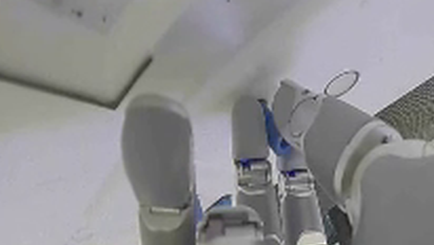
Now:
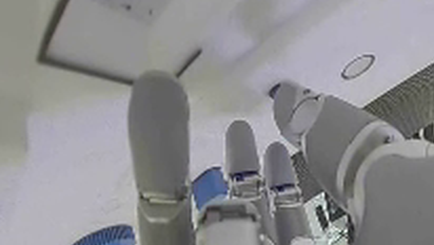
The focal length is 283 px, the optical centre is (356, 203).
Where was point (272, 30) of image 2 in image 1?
[243, 42]
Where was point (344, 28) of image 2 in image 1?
[324, 41]
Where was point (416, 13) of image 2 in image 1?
[402, 27]
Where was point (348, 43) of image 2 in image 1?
[330, 59]
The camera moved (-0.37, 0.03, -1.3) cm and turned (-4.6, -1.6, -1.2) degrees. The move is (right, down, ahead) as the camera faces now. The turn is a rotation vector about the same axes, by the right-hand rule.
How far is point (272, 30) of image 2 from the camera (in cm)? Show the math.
Same point in image 1: (243, 42)
Lens distortion: too large to triangulate
Estimated depth ≈ 9.8 cm
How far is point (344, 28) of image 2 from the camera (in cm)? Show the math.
Same point in image 1: (324, 41)
Lens distortion: too large to triangulate
Estimated depth ≈ 12.1 cm
